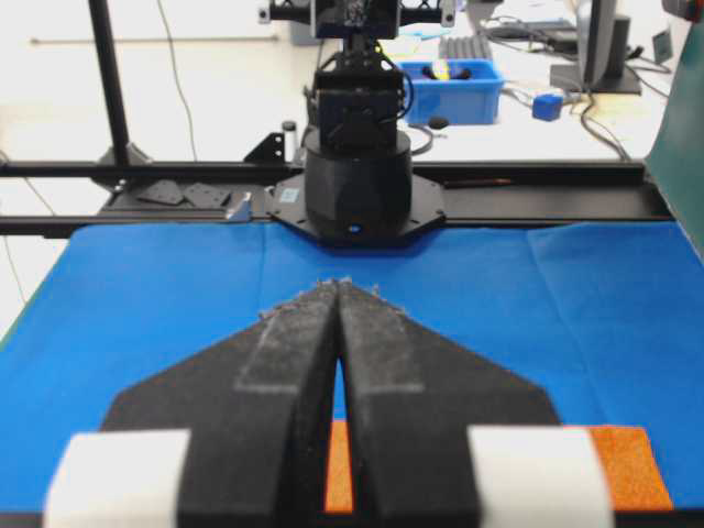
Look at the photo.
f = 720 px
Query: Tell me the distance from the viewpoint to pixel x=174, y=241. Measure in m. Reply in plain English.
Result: The range from the camera to pixel x=174, y=241 is 0.820 metres.
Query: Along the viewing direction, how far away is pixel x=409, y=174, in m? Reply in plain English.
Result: Measured from the camera, pixel x=409, y=174 is 0.804 metres away.
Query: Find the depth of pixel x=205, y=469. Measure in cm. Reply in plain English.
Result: In camera coordinates, pixel x=205, y=469 has a depth of 7.7 centimetres.
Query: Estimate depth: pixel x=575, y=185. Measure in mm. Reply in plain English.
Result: Measured from the camera, pixel x=575, y=185 is 940 millimetres away.
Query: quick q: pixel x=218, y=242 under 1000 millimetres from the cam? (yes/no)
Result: Yes
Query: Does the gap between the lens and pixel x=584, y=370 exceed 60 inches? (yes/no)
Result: No
